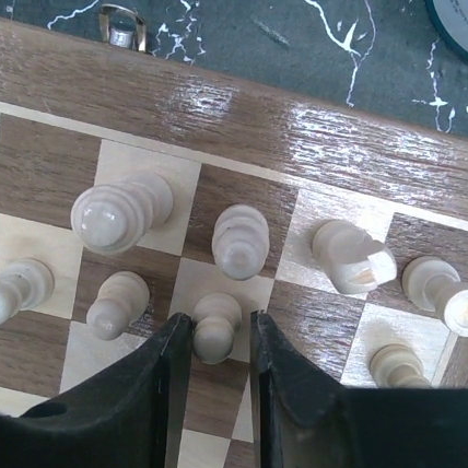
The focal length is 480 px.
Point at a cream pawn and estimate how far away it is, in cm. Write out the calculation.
Location: (215, 328)
Opposite edges: (217, 292), (217, 362)
Size in pixels = 362 - 292 = 70 px
Actual size ≈ 2.2 cm
Depth = focal length * actual size / size in pixels = 480 * 2.2 / 70 = 15.1 cm
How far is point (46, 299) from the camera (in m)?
0.150
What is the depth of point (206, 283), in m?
0.152
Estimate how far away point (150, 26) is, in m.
0.155
